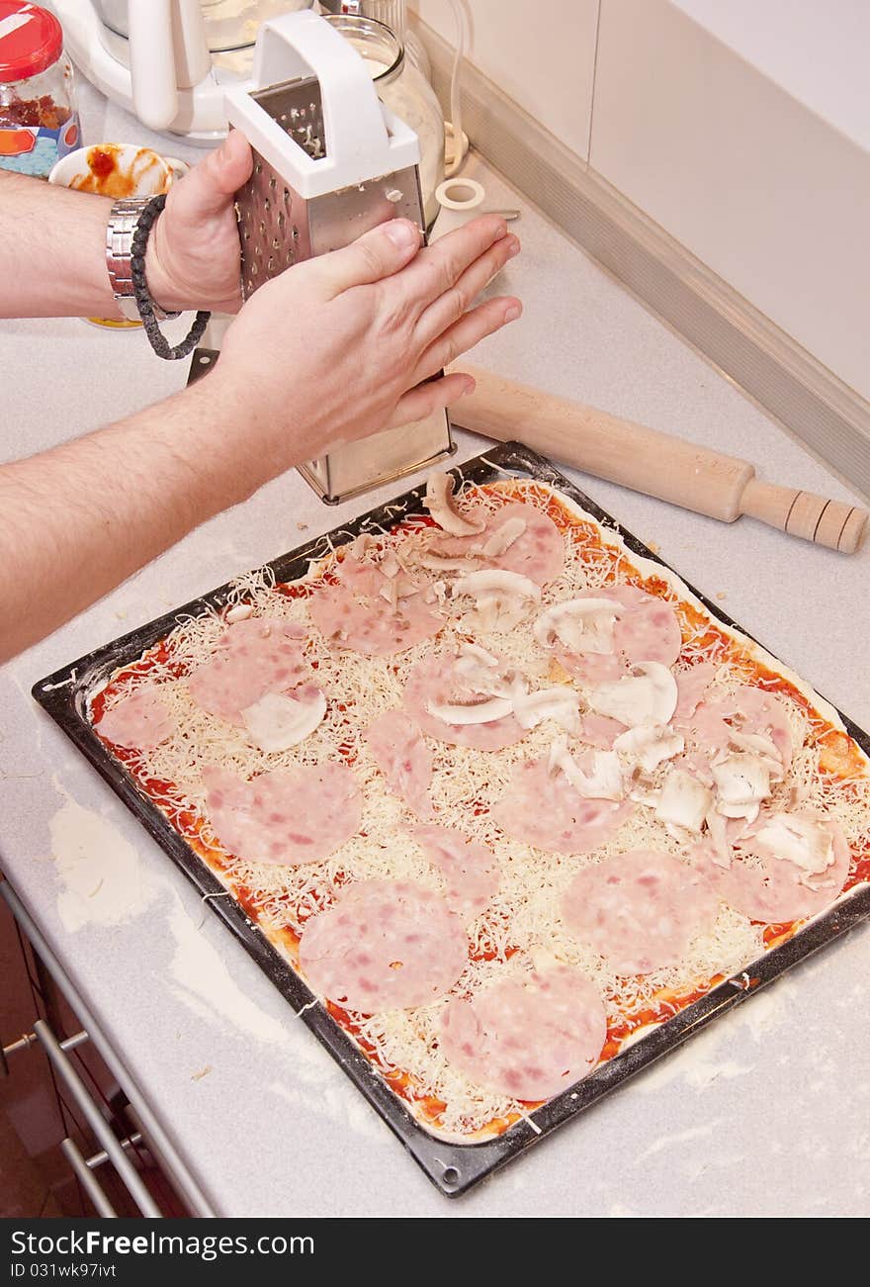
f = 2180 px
Query: Which object, the wristwatch @ (123, 256) or the metal box grater @ (327, 204), has more distance to the camera?
Result: Looks like the wristwatch.
Query: At what distance from the camera does the black beaded bracelet @ (145, 295) appear? Report lengths in m.
Result: 1.21 m, roughly.
Query: Tell me the distance from the viewpoint to the surface at (344, 879). Report lengths in m.
Result: 1.11 m, roughly.
Query: What's the range from the camera to the ham slice @ (528, 1034)? Report lengths in m.
Result: 1.05 m.
Query: How far off is the clear glass jar @ (401, 97) from whoever took this picture? Report lengths in m.
Result: 1.32 m from the camera.
Query: Estimate the distance from the camera to the surface at (481, 441). Report lengths in m.
Result: 1.33 m.
Query: Find the distance between the surface at (31, 781) and the camera. Report lengths in m.
Result: Depth: 1.17 m.
Query: How far is the surface at (864, 442) from me, looking through this camera? Report lengths in m.
Result: Its depth is about 1.29 m.
